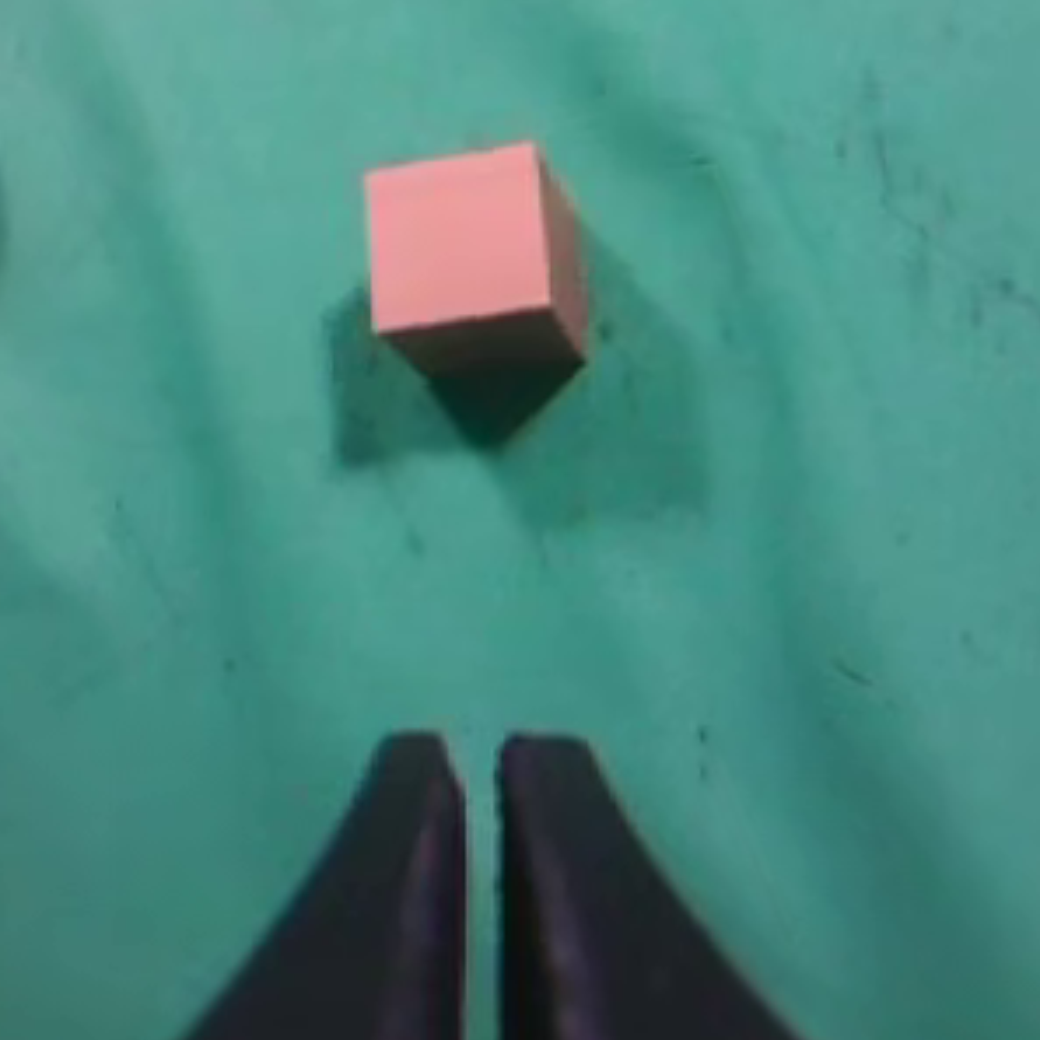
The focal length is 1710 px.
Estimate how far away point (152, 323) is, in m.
0.333
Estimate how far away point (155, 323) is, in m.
0.333
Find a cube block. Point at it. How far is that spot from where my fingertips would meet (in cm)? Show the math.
Where the fingertips would meet: at (467, 738), depth: about 12.1 cm
Cube block: at (470, 232), depth: about 29.1 cm
Forward = object depth - fingertip depth = 29.1 - 12.1 = 17.0 cm
Right of the fingertips: about -0.1 cm
Down from the fingertips: about -5.0 cm
Distance = sqrt(forward^2 + right^2 + down^2) = sqrt(17.0^2 + (-0.1)^2 + (-5.0)^2) = 17.7 cm
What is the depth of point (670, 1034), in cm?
7.9
